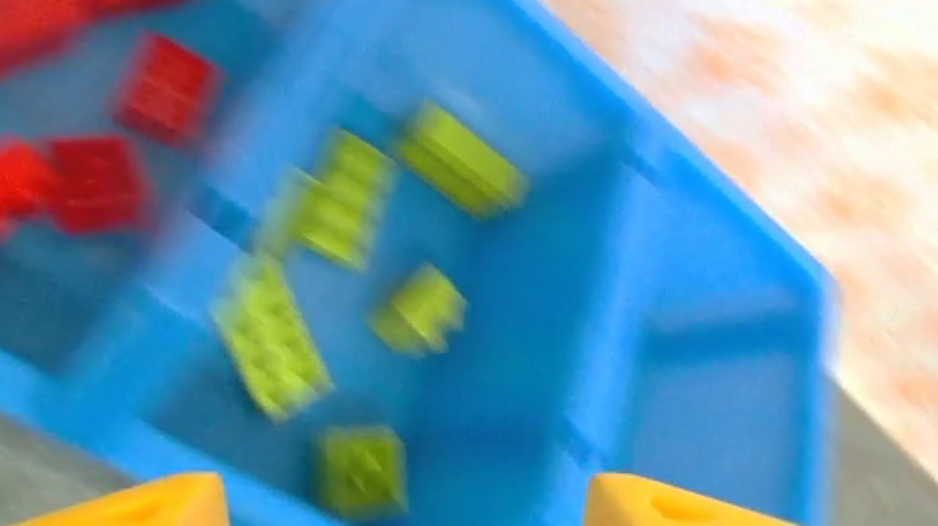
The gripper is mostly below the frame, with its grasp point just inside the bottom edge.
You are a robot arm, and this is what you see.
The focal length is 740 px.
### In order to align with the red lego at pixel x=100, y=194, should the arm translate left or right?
left

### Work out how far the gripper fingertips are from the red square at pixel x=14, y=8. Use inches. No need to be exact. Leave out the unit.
10

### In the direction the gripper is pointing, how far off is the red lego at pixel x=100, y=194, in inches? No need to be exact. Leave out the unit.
8

